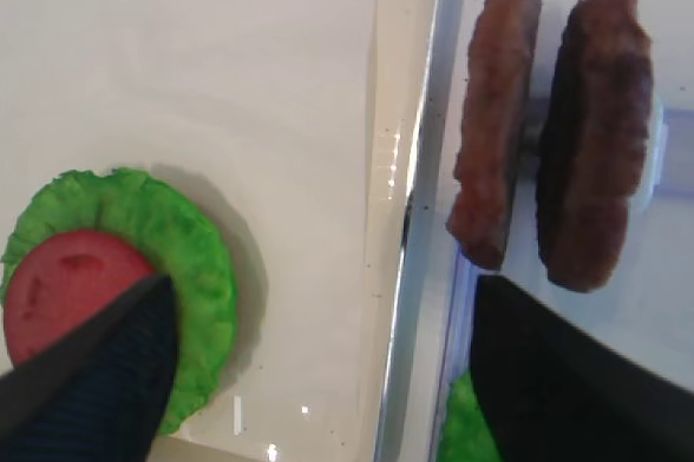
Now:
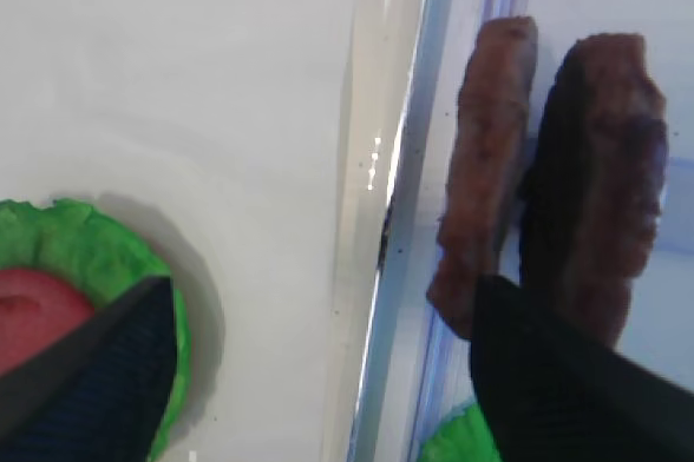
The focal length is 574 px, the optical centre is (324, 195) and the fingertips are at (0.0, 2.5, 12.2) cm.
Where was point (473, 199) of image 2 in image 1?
[483, 134]
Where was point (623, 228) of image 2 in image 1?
[616, 151]
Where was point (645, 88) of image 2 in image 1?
[632, 31]
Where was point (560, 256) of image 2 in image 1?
[564, 184]
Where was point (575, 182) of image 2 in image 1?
[574, 117]
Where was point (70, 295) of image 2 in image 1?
[128, 253]
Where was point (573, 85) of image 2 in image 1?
[574, 40]
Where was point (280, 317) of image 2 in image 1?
[317, 271]
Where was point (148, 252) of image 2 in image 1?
[196, 213]
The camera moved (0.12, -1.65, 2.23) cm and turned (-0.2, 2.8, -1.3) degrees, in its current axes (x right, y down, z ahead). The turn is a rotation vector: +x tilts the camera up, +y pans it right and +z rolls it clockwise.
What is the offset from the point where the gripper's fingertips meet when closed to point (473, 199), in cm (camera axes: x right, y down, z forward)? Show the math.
Same point in image 1: (483, 134)
Lens distortion: small
With the camera's turn undone = (483, 134) rotated by (0.2, -2.8, 1.3) degrees = (455, 136)
Parallax in y = 136 - 199 = -63 px
Pixels from centre = 136 - 195 = -59 px
Depth = (focal length * move down - pixels from centre * move ahead) / parallax = (574 * (-1.65) - (-59) * 2.23) / (-63) = (-947.1 - (-131.57)) / (-63) = -815.53 / (-63) = 12.9 cm
Right of the camera = (x - centre x) * depth / focal length = (473 - 324) * 12.9 / 574 = 3.3 cm
Down from the camera = (y - centre y) * depth / focal length = (199 - 195) * 12.9 / 574 = 0.1 cm
Offset = (right, down, depth) - fingertips = (3.3, 0.1, 12.9) - (0.0, 2.5, 12.2) = (3.3, -2.4, 0.7) cm
Between the fingers? no
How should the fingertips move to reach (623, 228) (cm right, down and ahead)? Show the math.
Same point in image 1: (616, 151)
Lens distortion: small
With the camera's turn undone = (616, 151) rotated by (0.2, -2.8, 1.3) degrees = (583, 156)
Parallax in y = 156 - 228 = -72 px
Pixels from centre = 156 - 195 = -39 px
Depth = (focal length * move down - pixels from centre * move ahead) / parallax = (574 * (-1.65) - (-39) * 2.23) / (-72) = (-947.1 - (-86.97)) / (-72) = -860.13 / (-72) = 11.9 cm
Right of the camera = (x - centre x) * depth / focal length = (623 - 324) * 11.9 / 574 = 6.2 cm
Down from the camera = (y - centre y) * depth / focal length = (228 - 195) * 11.9 / 574 = 0.7 cm
Offset = (right, down, depth) - fingertips = (6.2, 0.7, 11.9) - (0.0, 2.5, 12.2) = (6.2, -1.8, -0.3) cm
Between the fingers? no
